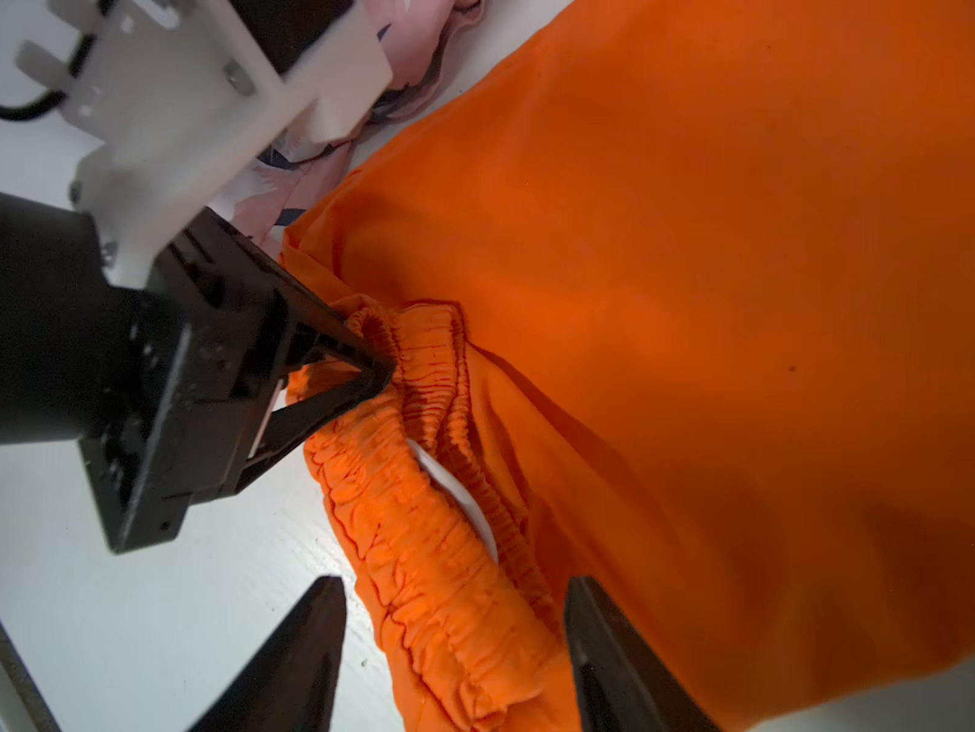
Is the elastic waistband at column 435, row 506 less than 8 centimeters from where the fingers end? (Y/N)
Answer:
Y
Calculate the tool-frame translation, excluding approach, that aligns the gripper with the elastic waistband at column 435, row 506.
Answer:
0.7 centimeters left, 2.1 centimeters down
